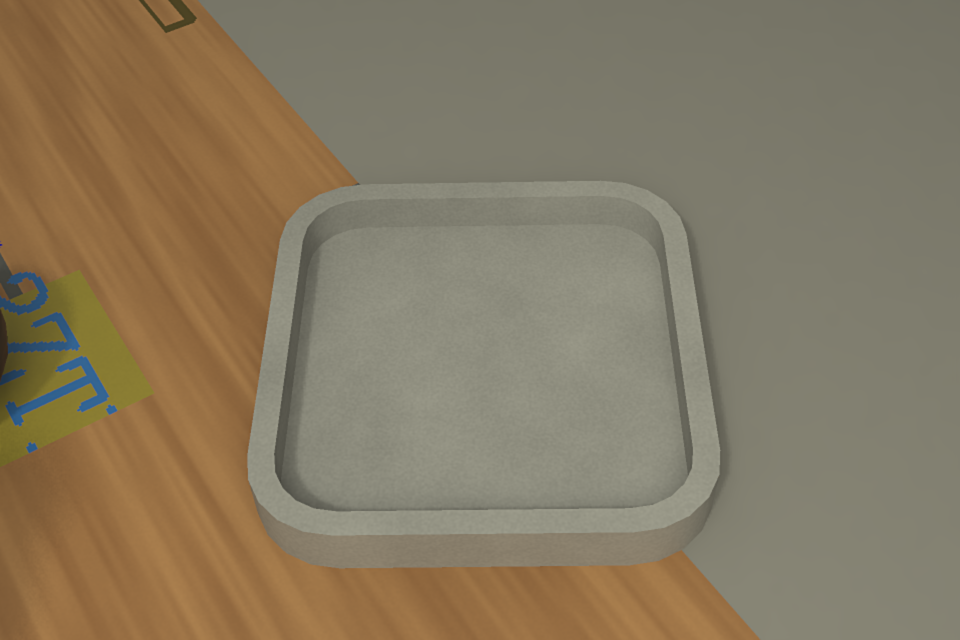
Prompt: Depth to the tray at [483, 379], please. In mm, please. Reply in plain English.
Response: That's 277 mm.

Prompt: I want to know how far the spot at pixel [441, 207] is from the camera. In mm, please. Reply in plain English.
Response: Around 305 mm.

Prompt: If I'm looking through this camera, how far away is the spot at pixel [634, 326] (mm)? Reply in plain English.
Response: 286 mm from the camera.

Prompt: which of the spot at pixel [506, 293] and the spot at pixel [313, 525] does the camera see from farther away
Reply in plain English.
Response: Looks like the spot at pixel [506, 293].

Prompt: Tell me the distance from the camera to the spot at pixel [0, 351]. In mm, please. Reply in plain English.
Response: 263 mm or so.

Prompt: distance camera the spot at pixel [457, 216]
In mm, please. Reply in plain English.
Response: About 307 mm.

